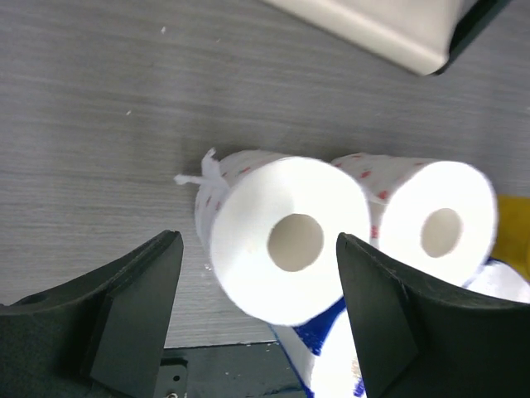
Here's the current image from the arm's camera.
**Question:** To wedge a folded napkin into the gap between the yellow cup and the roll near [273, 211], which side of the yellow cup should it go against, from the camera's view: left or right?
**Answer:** left

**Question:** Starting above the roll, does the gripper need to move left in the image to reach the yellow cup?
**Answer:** no

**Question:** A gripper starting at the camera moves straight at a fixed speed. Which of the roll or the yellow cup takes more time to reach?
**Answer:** the yellow cup

